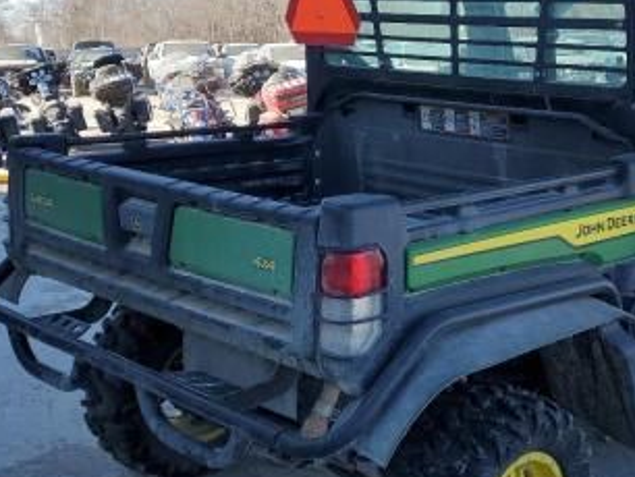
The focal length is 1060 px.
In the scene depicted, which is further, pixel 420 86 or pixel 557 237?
pixel 420 86

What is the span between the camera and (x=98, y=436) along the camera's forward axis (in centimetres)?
403

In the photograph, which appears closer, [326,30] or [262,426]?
[262,426]

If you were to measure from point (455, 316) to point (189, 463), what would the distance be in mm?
1661

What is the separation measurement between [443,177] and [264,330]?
4.97ft

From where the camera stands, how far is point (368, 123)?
4.39m

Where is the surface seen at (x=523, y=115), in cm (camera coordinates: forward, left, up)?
(379, -75, 45)

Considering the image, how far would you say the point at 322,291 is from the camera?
8.63 feet

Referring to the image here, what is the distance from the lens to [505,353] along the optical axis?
110 inches

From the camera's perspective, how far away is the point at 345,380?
2635mm

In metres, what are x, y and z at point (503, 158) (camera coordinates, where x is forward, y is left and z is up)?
(3.91, -0.69, 0.30)

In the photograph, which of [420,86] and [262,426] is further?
[420,86]

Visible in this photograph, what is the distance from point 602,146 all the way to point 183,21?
2356 inches

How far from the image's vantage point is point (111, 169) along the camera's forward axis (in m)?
3.35

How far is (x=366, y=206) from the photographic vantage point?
2.59 metres

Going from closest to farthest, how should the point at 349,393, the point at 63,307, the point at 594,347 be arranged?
1. the point at 349,393
2. the point at 594,347
3. the point at 63,307

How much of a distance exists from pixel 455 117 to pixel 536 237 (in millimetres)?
1138

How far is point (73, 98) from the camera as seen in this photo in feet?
79.3

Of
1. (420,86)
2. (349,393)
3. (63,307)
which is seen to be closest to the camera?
(349,393)

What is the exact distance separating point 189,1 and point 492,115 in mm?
60060

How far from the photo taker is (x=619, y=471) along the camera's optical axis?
160 inches

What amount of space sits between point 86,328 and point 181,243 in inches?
30.7

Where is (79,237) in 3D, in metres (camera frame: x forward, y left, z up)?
(3.53, 0.77, 0.00)
